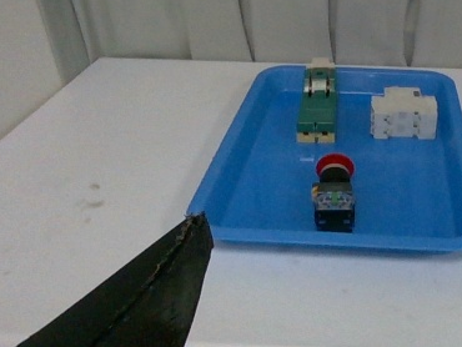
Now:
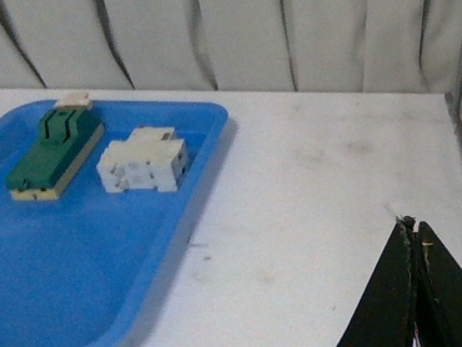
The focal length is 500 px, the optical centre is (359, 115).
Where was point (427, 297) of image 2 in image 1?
on the gripper
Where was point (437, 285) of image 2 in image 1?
on the gripper
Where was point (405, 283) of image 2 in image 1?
on the gripper
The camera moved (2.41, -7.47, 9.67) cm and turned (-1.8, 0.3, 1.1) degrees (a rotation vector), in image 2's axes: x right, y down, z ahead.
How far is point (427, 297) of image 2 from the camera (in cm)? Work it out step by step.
Match in image 1: it moves with the camera, so can't triangulate
Depth ~ 7.8 cm
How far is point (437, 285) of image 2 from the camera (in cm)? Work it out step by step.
Match in image 1: it moves with the camera, so can't triangulate
Depth ~ 7.8 cm
